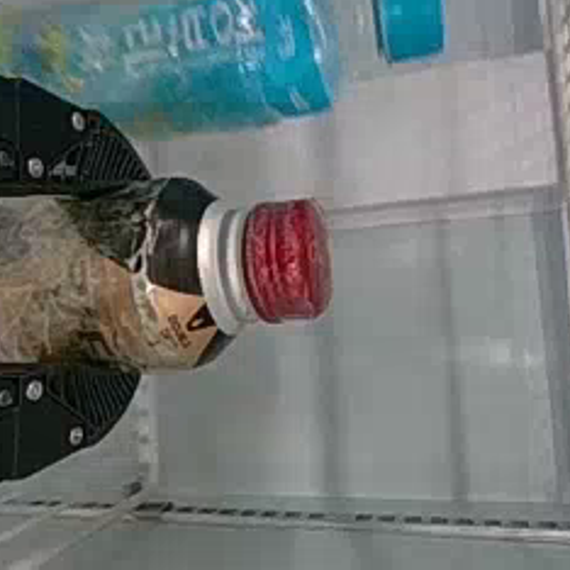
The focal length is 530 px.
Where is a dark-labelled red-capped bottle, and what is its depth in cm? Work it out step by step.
Location: (123, 278)
Edges: (126, 188), (126, 369)
Span in the image = 369 - 188 = 181 px
Physical span: about 5.1 cm
Depth = focal length * physical span / span in the image = 530 * 5.1 / 181 = 14.9 cm
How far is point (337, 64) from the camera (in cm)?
19.8
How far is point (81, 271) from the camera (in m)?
0.141
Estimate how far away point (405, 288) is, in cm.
34.0
